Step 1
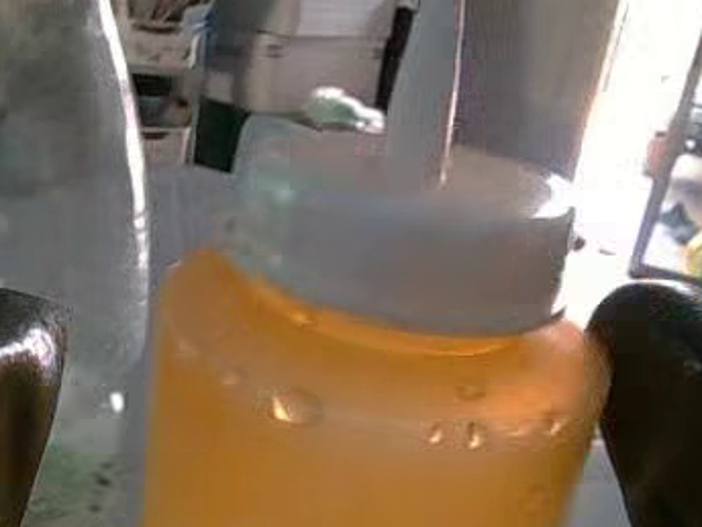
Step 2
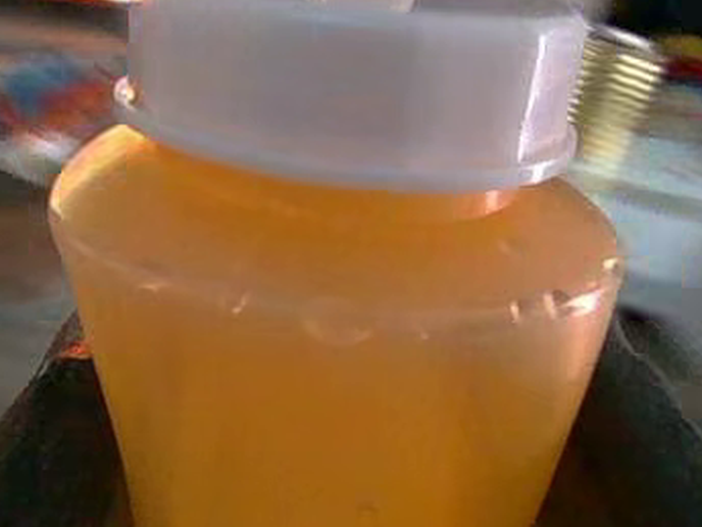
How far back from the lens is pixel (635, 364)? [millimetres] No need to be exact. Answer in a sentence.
Relative to the camera, pixel (635, 364) sits at a depth of 75mm.
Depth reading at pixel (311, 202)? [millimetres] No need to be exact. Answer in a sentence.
Pixel (311, 202) has a depth from the camera of 59mm.
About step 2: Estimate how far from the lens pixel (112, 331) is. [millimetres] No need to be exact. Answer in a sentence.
The distance from the camera to pixel (112, 331) is 59mm.
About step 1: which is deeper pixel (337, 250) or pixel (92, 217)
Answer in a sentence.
Between pixel (337, 250) and pixel (92, 217), the one lying at greater depth is pixel (92, 217).
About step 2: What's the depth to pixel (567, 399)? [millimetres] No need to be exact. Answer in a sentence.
The distance between the lens and pixel (567, 399) is 64mm.
